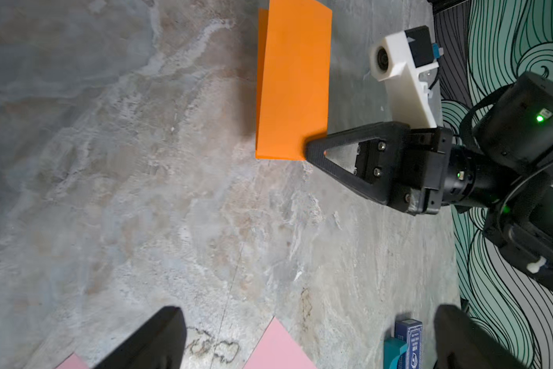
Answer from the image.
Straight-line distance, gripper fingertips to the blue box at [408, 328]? About 369 millimeters from the blue box at [408, 328].
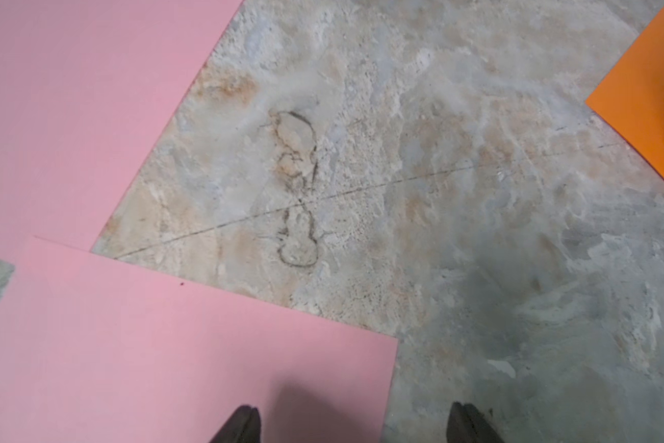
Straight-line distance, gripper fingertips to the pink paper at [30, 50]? About 164 millimeters from the pink paper at [30, 50].
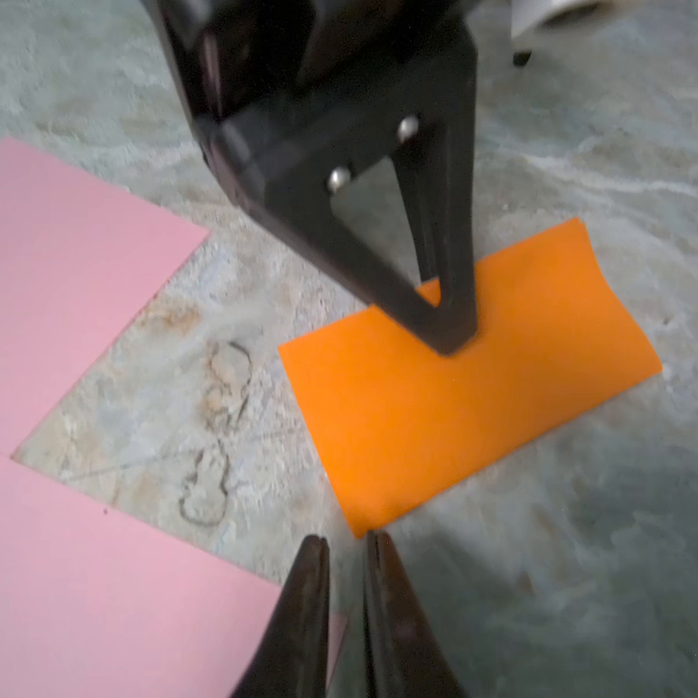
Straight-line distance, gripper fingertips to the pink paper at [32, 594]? About 81 millimeters from the pink paper at [32, 594].
